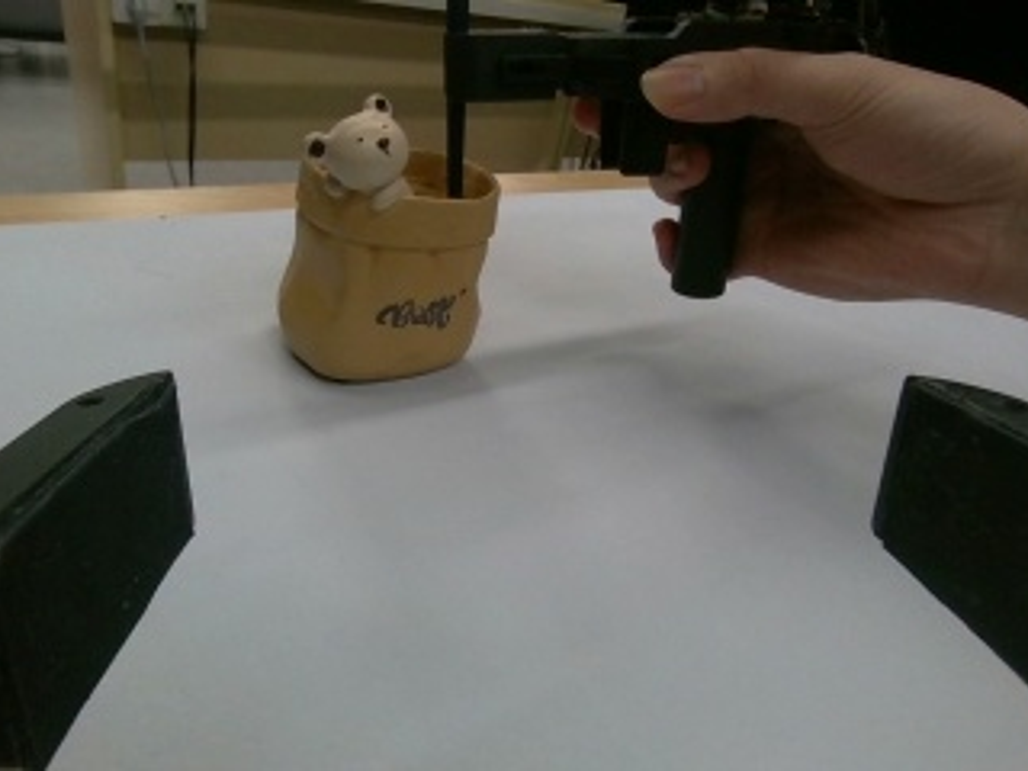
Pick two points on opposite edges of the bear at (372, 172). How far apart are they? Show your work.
Physical size ≈ 3.0 cm
Edges: (344, 121), (389, 203)
Size in pixels = √((389 − 344)² + (203 − 121)²) = 94 px
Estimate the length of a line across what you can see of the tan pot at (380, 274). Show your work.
Physical size ≈ 7.2 cm
Edges: (293, 250), (477, 282)
Size in pixels = √((477 − 293)² + (282 − 250)²) = 187 px
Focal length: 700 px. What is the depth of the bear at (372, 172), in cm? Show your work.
Distance = focal length × physical size / size in pixels = 700 × 3.0 / 94 = 22.3 cm
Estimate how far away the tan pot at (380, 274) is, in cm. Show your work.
Distance = focal length × physical size / size in pixels = 700 × 7.2 / 187 = 27.0 cm
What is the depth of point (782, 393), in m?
0.330
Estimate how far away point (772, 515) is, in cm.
25.3
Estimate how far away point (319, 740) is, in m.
0.159
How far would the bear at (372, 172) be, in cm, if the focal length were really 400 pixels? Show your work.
Distance = focal length × physical size / size in pixels = 400 × 3.0 / 94 = 12.8 cm
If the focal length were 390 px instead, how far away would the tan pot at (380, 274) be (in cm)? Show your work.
Distance = focal length × physical size / size in pixels = 390 × 7.2 / 187 = 15.0 cm
